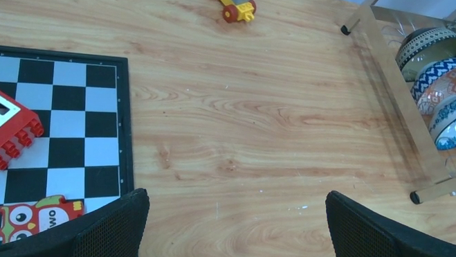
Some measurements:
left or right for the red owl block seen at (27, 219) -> left
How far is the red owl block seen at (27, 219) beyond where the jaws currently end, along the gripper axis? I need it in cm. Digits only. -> 4.6
